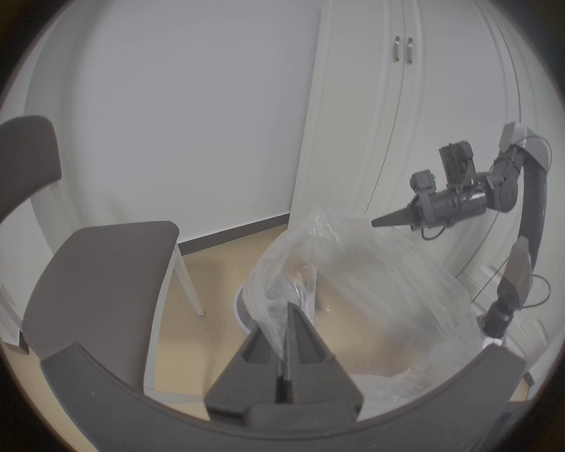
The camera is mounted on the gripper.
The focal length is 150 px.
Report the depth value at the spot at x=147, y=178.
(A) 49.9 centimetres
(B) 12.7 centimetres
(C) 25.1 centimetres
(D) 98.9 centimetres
(A)
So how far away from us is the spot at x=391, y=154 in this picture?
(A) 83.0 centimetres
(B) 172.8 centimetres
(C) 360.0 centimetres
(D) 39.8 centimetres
(D)
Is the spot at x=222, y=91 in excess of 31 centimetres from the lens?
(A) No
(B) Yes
(B)
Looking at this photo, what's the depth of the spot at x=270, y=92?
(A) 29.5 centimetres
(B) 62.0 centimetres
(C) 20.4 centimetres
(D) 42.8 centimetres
(B)
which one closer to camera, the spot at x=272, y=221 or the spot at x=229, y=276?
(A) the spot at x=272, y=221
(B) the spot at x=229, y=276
(B)
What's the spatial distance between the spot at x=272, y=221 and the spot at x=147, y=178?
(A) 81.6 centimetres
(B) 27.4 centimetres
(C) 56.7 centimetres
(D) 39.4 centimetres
(A)
